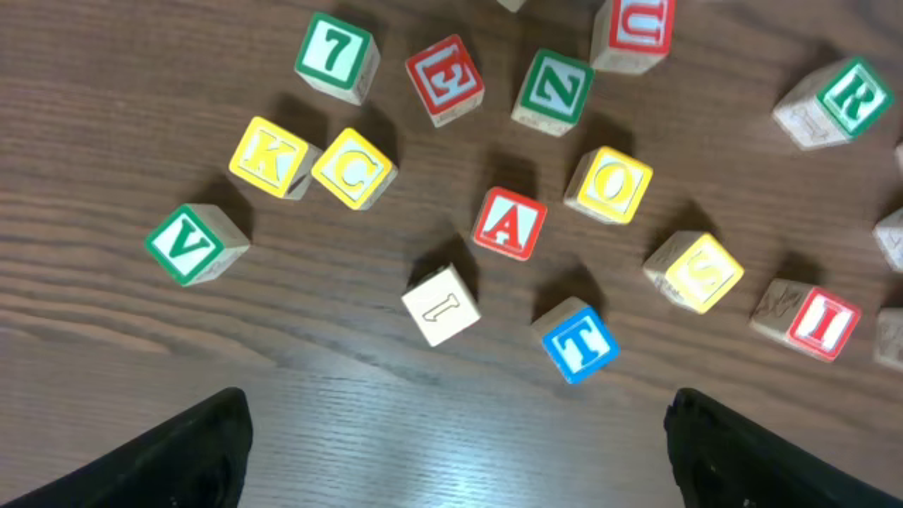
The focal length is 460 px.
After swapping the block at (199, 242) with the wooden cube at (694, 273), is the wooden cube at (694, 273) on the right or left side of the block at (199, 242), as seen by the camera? Left
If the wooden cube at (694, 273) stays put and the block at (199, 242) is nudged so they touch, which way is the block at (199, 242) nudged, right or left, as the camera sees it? Right
